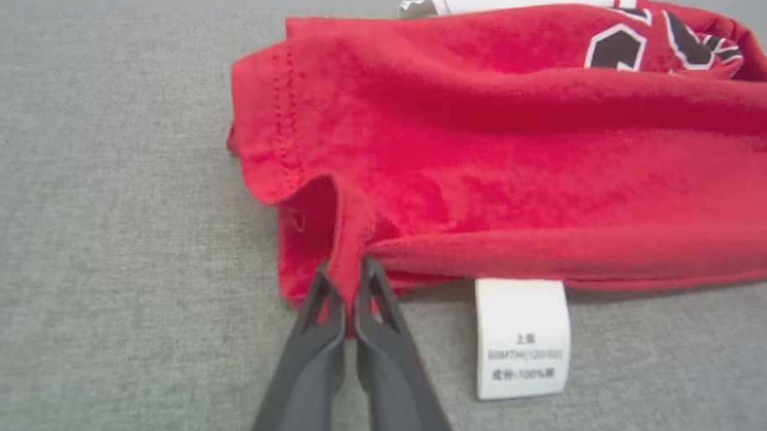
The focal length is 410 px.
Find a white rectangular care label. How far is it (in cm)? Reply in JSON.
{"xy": [524, 327], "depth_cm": 10.8}
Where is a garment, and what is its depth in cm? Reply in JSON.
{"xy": [584, 145], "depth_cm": 15.0}
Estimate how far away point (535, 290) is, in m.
0.114
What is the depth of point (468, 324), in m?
0.124
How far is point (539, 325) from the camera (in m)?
0.108
